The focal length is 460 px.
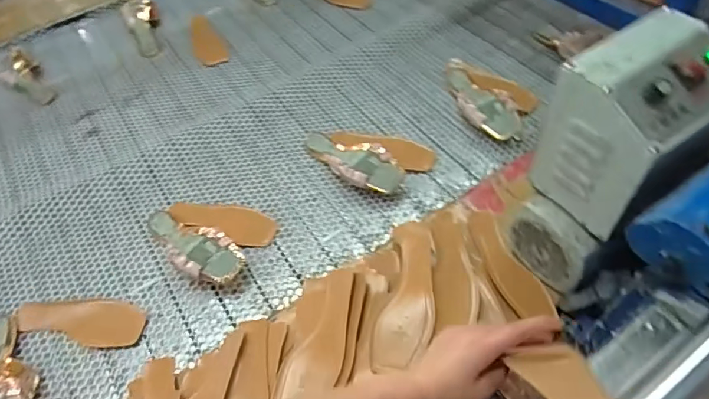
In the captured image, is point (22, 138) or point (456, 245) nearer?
point (456, 245)

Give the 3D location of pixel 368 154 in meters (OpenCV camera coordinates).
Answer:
(0.027, -0.085, 0.875)

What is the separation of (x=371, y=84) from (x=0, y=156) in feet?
2.739

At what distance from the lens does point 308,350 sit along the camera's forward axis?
0.642 meters

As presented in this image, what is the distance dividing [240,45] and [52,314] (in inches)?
29.21

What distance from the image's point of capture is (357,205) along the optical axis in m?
0.876

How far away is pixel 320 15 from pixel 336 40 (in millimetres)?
113

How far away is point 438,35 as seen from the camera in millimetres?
1139

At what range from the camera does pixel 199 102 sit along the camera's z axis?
1.076m

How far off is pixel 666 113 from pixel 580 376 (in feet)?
0.962

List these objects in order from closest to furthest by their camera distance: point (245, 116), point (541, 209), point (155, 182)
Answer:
point (541, 209) → point (155, 182) → point (245, 116)

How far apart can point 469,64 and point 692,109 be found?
61.2cm

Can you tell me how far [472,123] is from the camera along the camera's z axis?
93.6 centimetres

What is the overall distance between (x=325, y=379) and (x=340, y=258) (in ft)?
0.842

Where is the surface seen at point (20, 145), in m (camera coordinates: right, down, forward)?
(-0.744, -0.120, 1.037)

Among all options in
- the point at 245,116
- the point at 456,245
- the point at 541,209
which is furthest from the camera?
the point at 245,116

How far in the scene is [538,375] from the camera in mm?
422

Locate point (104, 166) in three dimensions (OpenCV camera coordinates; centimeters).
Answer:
(-53.1, -6.9, 98.4)

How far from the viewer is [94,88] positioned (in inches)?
45.11

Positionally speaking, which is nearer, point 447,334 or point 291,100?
point 447,334

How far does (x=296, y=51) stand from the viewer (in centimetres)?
116.0

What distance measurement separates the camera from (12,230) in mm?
904
